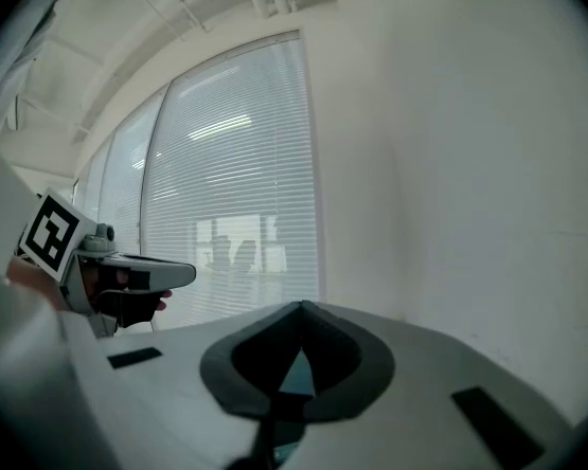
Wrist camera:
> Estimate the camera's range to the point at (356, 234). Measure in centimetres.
48.9 cm, roughly.
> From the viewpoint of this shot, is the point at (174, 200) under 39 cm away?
No
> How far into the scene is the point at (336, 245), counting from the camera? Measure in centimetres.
It's about 50.5 cm away.
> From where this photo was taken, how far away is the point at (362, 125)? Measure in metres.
Close to 0.473 m.
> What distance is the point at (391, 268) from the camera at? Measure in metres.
0.459 m from the camera.
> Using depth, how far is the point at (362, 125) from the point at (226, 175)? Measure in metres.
approx 0.572 m
